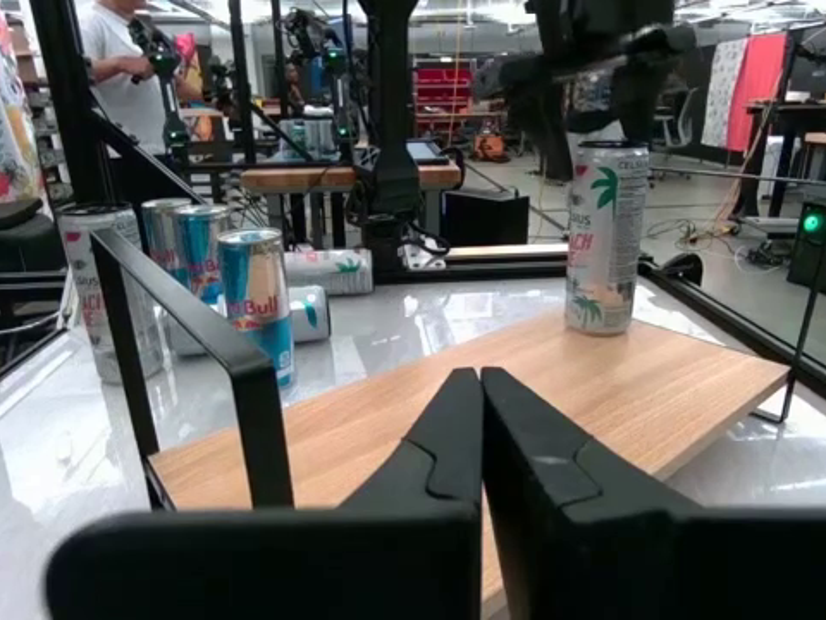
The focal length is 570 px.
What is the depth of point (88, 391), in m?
0.468
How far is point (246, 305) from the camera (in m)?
0.464
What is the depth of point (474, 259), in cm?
80.2
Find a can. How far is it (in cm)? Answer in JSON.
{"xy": [608, 236], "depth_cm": 43.7}
